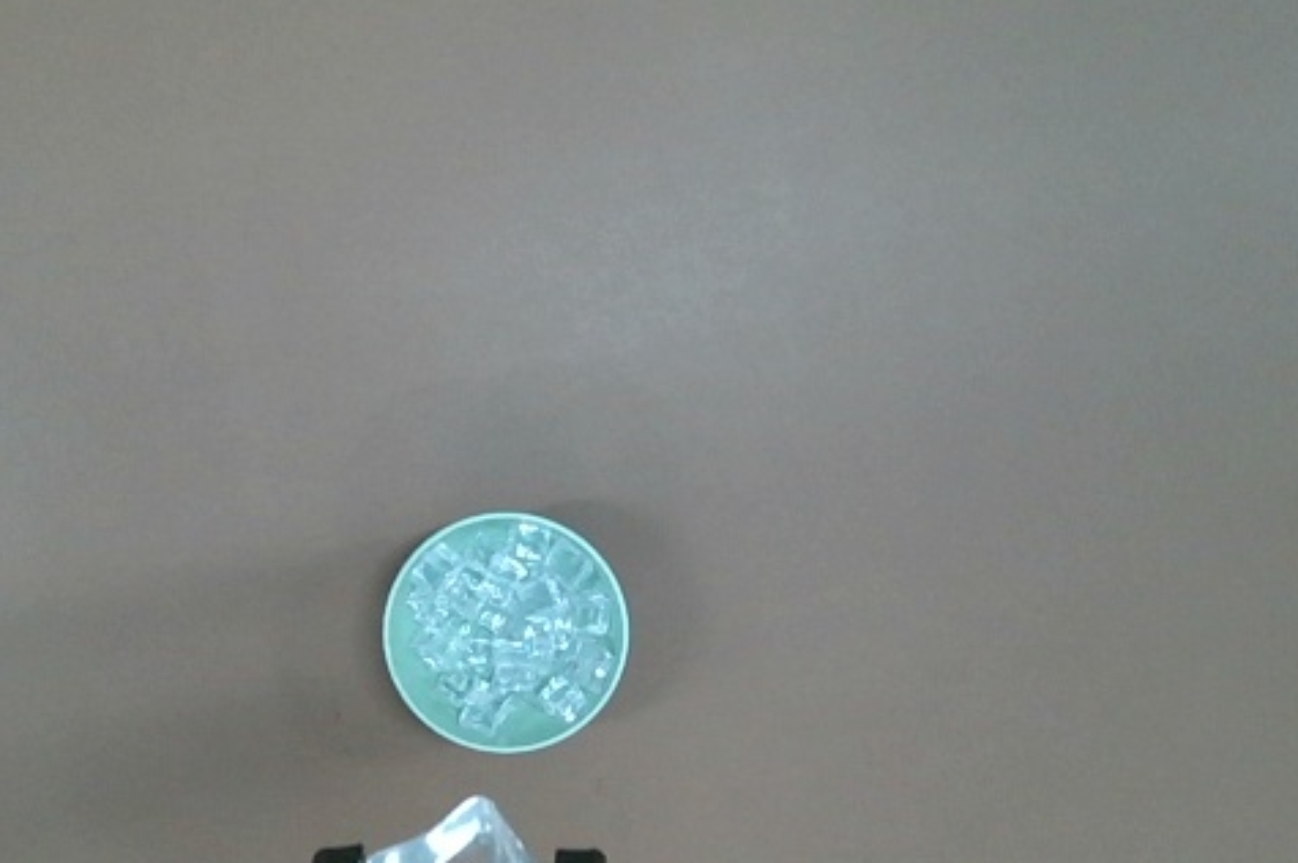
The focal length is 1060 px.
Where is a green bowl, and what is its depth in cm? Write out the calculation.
Position in the image: (416, 681)
Opposite edges: (383, 632), (629, 632)
Span in the image = 629 − 383 = 246 px
Real span ≈ 13.6 cm
Distance from the camera = focal length × real span ÷ span in the image = 1060 × 13.6 ÷ 246 = 58.6 cm
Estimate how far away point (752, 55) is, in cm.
59.6
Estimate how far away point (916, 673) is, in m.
0.637
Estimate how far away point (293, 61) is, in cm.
59.6
